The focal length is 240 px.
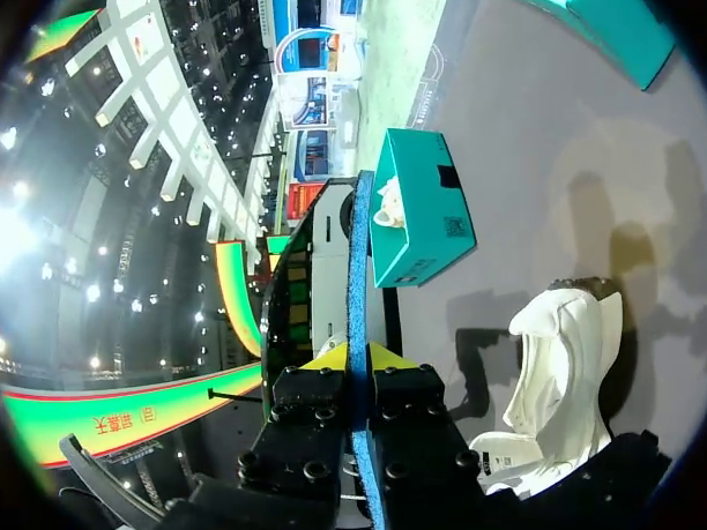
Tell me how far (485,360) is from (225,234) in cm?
792.6

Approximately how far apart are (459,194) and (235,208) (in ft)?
25.863

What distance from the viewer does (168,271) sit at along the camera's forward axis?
487.5 centimetres

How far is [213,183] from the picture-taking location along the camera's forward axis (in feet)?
20.581

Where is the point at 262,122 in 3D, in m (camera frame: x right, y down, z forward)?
(-3.201, -4.935, 7.114)

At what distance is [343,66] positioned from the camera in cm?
453.0

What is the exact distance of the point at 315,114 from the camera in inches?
234.76

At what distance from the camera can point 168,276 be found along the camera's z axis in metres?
4.874

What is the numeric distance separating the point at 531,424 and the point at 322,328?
8.138ft

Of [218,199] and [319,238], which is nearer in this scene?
[319,238]

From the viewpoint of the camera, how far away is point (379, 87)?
12.063 feet

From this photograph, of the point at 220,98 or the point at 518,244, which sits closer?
the point at 518,244

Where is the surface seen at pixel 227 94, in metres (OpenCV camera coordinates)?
(-4.422, -5.851, 6.102)

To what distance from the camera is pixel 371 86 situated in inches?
162.35

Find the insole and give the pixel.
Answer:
[359, 280]

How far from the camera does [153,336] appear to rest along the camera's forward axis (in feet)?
13.736

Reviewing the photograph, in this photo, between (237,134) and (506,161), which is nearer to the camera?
(506,161)

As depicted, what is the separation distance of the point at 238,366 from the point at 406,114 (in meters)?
7.911
